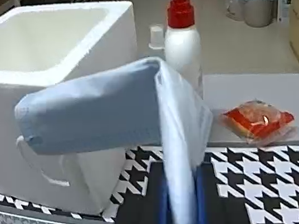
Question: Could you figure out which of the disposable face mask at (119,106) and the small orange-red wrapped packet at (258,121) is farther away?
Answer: The small orange-red wrapped packet.

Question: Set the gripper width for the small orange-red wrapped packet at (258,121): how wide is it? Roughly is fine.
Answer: 8 centimeters.

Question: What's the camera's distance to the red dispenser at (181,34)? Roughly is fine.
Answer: 34 centimeters.

